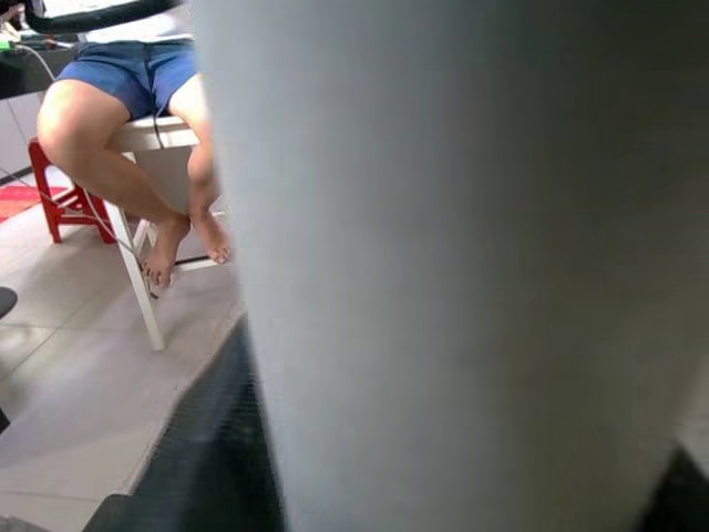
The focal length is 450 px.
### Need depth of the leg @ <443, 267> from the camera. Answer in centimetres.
5.0 cm

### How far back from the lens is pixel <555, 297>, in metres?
0.050 m

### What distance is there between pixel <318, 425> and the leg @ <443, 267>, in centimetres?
2.9 cm

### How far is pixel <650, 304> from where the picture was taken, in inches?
2.0 in

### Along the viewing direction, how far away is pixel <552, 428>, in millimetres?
55 mm

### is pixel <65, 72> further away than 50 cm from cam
yes

